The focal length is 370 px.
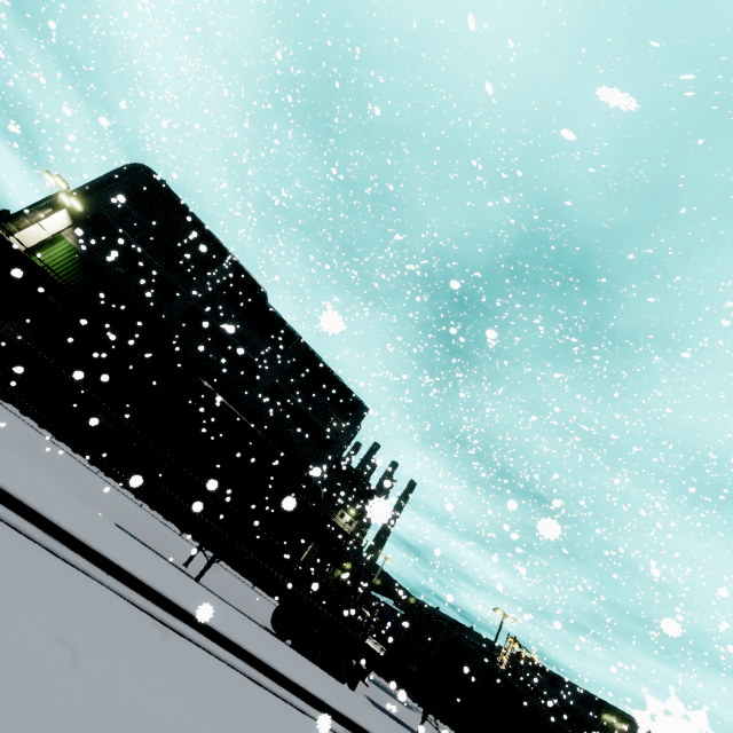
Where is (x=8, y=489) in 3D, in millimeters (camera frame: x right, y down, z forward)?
(-5779, 1988, 5918)

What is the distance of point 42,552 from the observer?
18.4ft

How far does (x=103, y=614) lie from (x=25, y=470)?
14.5ft

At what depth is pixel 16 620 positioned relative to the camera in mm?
3771

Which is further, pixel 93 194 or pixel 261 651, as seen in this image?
pixel 93 194

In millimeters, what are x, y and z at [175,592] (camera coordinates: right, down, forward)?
(-3872, 4593, 7441)

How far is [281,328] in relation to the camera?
29.7 m

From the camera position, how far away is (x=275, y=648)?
9180 millimetres

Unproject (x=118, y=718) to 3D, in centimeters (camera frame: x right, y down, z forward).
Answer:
(-241, 342, 356)

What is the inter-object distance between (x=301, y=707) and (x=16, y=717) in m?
6.41

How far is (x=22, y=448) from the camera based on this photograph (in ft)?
38.2

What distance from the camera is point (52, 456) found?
1270cm

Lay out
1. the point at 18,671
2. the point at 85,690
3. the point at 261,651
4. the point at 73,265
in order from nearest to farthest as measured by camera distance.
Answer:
the point at 18,671
the point at 85,690
the point at 261,651
the point at 73,265

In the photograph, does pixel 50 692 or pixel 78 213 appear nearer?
pixel 50 692

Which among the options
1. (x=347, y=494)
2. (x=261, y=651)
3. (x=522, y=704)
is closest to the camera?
(x=261, y=651)

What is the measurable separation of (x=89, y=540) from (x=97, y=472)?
9715 millimetres

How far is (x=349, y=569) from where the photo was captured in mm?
38219

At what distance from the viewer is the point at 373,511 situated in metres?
1.40

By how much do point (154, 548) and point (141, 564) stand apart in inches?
220

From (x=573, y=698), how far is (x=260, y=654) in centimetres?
9632

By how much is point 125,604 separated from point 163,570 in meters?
2.41

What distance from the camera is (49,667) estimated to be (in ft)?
11.6

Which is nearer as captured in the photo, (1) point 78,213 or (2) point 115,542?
(2) point 115,542
